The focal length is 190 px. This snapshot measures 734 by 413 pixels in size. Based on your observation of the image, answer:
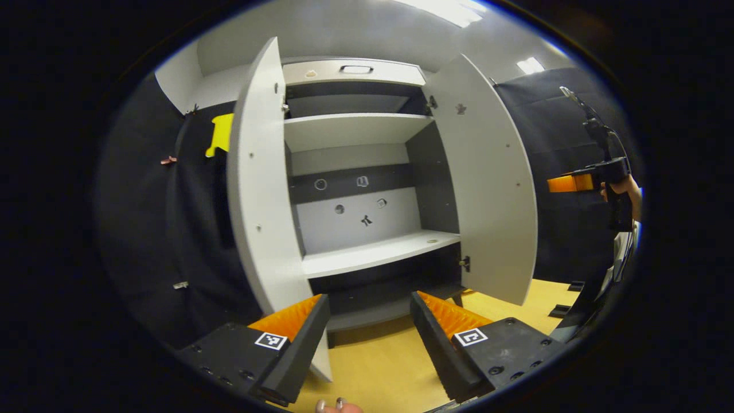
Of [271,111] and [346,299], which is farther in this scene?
[346,299]

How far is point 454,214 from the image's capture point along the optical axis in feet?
1.820

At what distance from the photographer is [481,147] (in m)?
0.375

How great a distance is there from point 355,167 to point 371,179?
87 mm

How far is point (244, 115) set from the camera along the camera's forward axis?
155 millimetres

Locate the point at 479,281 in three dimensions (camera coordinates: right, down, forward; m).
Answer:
(0.345, 0.251, 0.439)

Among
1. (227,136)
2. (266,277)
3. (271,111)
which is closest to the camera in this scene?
(266,277)

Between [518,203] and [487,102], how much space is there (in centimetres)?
28.1

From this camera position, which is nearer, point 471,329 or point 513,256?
point 471,329

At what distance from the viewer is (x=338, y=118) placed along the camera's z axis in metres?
0.478

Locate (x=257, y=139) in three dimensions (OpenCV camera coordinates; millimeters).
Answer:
(-154, -111, 210)

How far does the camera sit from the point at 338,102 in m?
0.611

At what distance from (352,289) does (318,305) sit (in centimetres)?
61.1

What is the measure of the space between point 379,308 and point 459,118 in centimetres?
68.8

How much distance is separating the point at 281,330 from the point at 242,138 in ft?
0.692

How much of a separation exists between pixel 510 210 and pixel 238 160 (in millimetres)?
504

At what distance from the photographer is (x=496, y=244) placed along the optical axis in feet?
1.249

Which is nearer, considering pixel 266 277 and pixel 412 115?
pixel 266 277

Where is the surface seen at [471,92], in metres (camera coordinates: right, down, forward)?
(0.276, -0.346, 0.330)

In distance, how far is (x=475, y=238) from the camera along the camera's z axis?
0.461 metres

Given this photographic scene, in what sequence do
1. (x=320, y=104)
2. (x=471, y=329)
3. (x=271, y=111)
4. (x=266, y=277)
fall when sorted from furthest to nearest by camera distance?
(x=320, y=104) > (x=271, y=111) > (x=266, y=277) > (x=471, y=329)

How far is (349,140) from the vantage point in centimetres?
67.2

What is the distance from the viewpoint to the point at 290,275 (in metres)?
0.280
